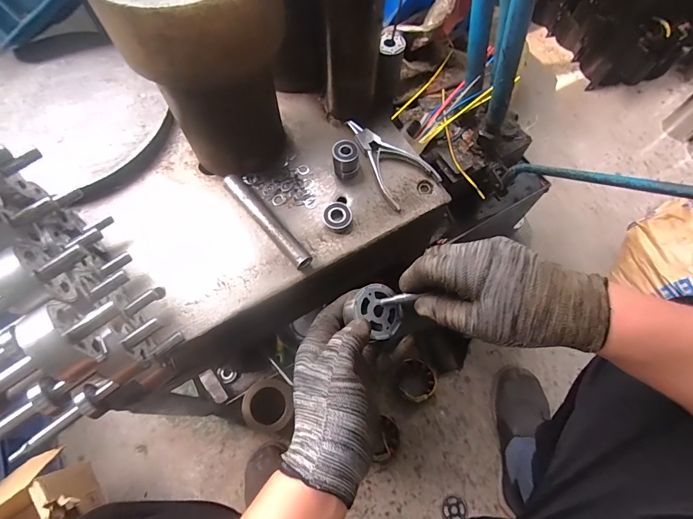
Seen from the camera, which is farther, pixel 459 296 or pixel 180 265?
pixel 180 265

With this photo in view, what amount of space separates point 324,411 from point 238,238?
0.257 m

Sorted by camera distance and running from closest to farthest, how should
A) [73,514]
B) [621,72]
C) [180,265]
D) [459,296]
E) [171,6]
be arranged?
[171,6]
[459,296]
[180,265]
[73,514]
[621,72]

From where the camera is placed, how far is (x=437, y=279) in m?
0.313

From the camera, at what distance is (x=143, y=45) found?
0.914 feet

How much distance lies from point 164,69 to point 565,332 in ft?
1.210

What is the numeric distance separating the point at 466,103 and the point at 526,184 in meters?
0.218

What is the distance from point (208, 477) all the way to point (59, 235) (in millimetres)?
590

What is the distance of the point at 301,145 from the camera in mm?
480

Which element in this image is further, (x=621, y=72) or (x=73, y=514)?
(x=621, y=72)

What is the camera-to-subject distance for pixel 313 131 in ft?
1.600

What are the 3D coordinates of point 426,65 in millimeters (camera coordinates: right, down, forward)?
(138, -336, 651)

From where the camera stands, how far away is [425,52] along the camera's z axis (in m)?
0.685

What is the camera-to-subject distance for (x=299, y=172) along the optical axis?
0.460 m

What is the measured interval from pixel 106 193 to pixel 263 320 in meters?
0.387

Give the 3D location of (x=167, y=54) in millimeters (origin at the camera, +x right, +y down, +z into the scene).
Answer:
(-134, -154, 283)

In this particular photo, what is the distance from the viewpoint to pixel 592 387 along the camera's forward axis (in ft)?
1.455

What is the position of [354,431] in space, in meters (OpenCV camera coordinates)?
(0.006, 0.126, 0.276)

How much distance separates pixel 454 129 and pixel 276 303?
1.494ft

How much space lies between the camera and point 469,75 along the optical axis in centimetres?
51.9

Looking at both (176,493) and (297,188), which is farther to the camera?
(176,493)

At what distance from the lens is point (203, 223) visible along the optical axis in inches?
17.86

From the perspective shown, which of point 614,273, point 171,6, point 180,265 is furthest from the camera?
point 614,273
